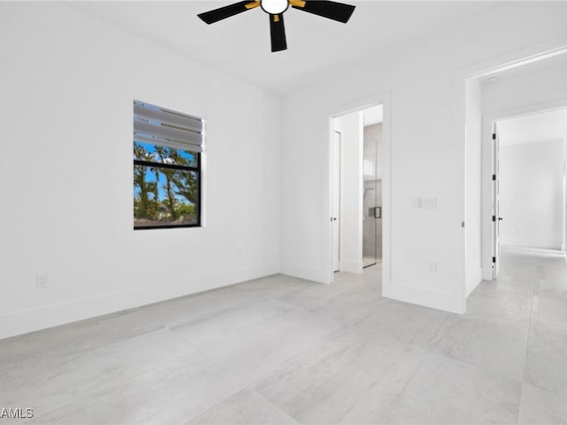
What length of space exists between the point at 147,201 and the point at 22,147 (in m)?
1.21

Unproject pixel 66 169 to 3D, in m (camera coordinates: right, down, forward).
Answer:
(-1.96, -0.39, 2.54)

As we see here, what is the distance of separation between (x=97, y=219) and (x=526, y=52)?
4.15m

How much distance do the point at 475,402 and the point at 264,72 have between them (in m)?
3.88

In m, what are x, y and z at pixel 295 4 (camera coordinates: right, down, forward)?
(0.09, -1.53, 2.06)

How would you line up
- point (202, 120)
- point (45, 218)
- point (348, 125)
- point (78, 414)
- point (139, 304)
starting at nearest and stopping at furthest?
point (78, 414)
point (45, 218)
point (139, 304)
point (202, 120)
point (348, 125)

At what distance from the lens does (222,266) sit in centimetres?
377

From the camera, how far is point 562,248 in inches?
266

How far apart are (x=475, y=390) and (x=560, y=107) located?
377 cm

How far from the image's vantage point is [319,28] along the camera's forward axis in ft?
9.30

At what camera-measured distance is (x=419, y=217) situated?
3007mm

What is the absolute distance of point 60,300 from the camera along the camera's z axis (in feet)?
8.25

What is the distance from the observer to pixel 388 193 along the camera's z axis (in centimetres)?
324

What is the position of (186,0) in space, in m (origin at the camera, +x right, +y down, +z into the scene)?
(-0.85, -1.85, 2.45)

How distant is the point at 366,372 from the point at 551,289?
131 inches

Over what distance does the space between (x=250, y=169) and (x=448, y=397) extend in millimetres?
3343

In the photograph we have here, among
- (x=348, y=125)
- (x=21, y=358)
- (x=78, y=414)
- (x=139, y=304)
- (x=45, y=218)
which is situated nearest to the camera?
(x=78, y=414)

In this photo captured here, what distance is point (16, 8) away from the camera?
2298 mm

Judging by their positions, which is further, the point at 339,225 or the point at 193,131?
the point at 339,225

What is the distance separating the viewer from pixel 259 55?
334 cm

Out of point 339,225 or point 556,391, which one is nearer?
point 556,391

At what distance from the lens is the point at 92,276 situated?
8.86 feet

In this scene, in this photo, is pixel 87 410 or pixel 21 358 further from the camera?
pixel 21 358
